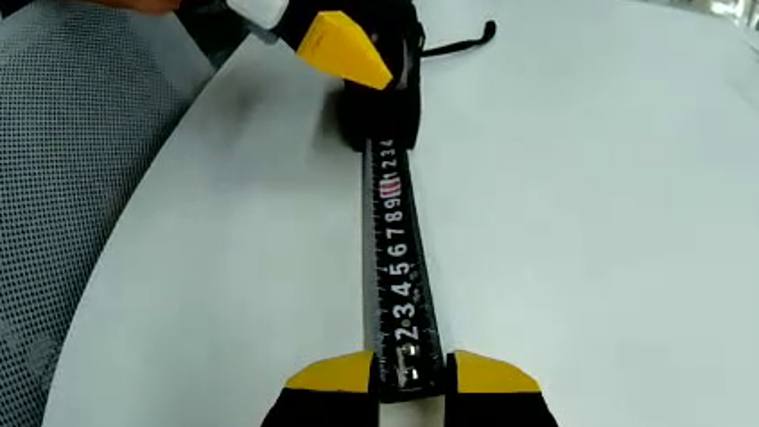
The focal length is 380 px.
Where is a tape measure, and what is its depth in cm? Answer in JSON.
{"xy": [406, 339], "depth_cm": 12.2}
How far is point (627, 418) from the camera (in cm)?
10.4
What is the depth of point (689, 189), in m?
0.197
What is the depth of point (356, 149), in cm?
22.9
